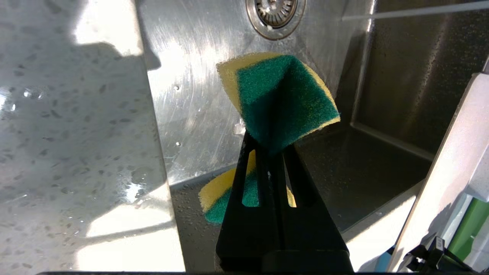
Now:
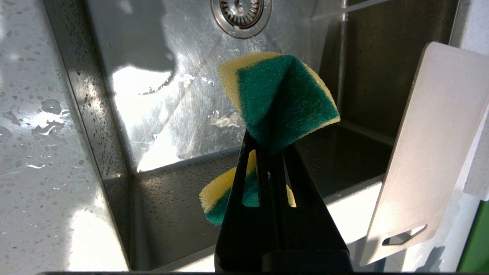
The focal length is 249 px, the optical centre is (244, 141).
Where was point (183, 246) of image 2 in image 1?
out of view
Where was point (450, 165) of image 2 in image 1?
[464, 172]
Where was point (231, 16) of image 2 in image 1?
[263, 14]
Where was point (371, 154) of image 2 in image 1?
[395, 164]
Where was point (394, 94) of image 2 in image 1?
[420, 103]
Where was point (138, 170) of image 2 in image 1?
hidden
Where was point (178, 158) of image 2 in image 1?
[201, 171]
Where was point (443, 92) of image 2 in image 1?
[479, 108]
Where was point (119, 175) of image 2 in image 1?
hidden
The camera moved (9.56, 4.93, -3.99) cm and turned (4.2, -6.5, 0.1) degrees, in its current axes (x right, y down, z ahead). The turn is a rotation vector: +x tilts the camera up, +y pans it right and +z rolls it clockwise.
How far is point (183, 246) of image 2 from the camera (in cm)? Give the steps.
Match in image 1: out of view, so can't triangulate
Depth by eye ≈ 29.0 cm
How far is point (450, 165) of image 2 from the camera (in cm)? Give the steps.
Match in image 1: (464, 172)
Lens distortion: small
Corrected for the turn = (464, 172) rotated by (-4.2, 6.5, -0.1) degrees = (524, 195)
Shift in x = 524 − 450 = 74 px
Pixels from centre = 524 − 244 = 280 px
Depth = (focal length × move right − pixels from centre × move ahead) / shift = (249 × 9.56 − 280 × (-3.99)) / 74 = (2380.44 − (-1117.2)) / 74 = 3497.64 / 74 = 47.3 cm
